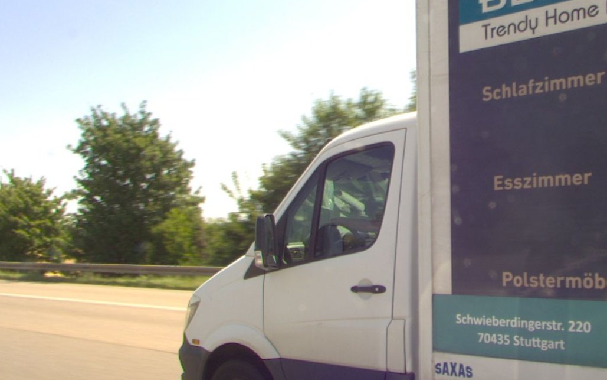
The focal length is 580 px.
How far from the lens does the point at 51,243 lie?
117ft

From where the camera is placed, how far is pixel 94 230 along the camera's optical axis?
29471mm

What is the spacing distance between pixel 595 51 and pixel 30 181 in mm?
39783

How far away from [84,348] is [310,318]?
6323 millimetres

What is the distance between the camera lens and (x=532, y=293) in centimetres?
275

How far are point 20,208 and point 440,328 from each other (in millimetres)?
37089

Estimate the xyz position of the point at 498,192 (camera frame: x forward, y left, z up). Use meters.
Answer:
(2.91, -1.02, -0.01)

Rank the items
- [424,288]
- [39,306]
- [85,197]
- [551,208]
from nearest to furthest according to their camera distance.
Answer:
[551,208] < [424,288] < [39,306] < [85,197]

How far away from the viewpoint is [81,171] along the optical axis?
30.2 metres

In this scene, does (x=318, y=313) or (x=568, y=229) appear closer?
(x=568, y=229)

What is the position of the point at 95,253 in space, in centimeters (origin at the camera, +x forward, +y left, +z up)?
(2956, 962, -298)

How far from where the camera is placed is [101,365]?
305 inches

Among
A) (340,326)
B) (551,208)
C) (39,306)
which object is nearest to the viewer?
(551,208)

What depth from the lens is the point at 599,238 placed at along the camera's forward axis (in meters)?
2.44

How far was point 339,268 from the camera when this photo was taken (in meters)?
3.66

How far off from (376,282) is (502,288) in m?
0.82

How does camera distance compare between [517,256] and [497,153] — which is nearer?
[517,256]

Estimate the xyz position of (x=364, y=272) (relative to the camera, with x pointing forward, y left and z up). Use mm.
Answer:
(3437, -374, -472)

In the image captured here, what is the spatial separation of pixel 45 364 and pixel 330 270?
570cm

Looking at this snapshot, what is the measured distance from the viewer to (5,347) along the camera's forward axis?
9.44 metres

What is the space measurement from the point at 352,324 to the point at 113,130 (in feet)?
91.5

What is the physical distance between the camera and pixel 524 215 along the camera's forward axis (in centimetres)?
287

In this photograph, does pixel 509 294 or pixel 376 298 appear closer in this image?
pixel 509 294
